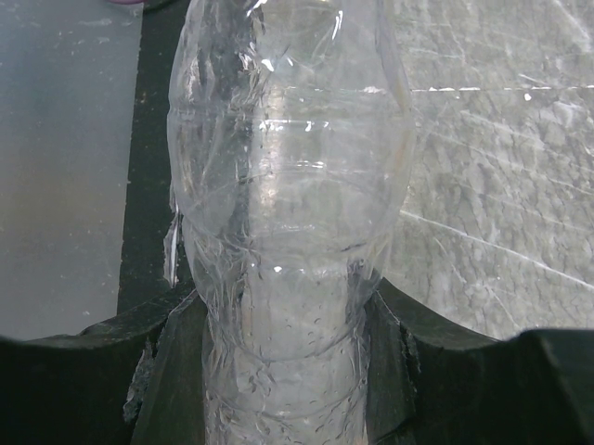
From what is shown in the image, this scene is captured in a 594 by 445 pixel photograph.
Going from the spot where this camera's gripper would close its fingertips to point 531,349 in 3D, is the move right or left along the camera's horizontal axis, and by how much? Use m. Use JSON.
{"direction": "right", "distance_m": 0.028}

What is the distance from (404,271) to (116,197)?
0.912ft

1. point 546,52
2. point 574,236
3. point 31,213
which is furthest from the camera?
point 31,213

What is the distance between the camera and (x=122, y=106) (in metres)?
0.363

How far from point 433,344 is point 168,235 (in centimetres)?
31.3

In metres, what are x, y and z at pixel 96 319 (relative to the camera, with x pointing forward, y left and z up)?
(0.334, 0.191, -0.091)

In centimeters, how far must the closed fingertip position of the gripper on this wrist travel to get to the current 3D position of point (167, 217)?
22.8

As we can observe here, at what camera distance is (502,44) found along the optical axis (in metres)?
0.337

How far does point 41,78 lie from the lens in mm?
379

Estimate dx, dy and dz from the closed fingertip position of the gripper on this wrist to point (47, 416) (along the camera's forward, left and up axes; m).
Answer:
(-0.098, 0.031, -0.009)

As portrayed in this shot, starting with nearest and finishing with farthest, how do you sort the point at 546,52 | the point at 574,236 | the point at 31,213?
the point at 574,236, the point at 546,52, the point at 31,213

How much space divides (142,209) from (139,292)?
0.255 ft

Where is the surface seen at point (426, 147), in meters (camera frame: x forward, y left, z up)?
(0.330, -0.111, 0.066)

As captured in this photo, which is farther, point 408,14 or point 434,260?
point 408,14

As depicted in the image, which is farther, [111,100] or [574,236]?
[111,100]

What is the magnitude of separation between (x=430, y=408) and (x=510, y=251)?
0.293 metres

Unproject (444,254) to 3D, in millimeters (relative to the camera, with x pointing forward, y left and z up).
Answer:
(315, -121, -29)

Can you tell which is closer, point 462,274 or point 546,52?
point 462,274

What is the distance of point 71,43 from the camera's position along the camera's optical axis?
0.381 meters

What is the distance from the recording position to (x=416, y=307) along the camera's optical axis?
9.2cm

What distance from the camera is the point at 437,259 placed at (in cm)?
31.5

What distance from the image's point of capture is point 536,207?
1.027 ft

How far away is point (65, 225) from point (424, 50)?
1.261 ft

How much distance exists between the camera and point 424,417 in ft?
0.214

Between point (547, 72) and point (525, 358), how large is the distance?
38.3 cm

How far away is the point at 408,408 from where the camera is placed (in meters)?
0.069

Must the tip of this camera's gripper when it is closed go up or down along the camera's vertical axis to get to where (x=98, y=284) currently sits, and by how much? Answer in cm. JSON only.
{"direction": "down", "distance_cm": 4.1}
